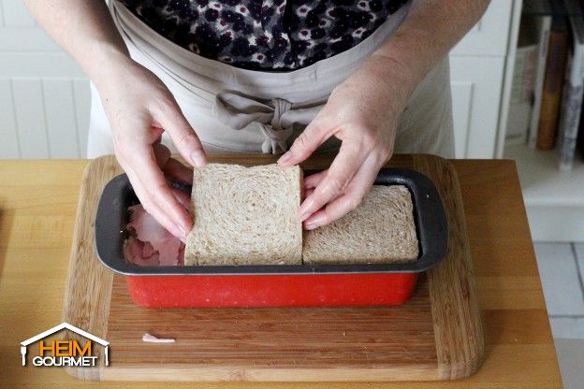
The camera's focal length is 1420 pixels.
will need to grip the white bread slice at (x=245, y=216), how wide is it 9 cm
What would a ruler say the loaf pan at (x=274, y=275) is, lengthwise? 29 cm
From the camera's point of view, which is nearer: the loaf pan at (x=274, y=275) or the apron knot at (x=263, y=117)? the loaf pan
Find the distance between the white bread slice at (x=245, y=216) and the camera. 123 cm
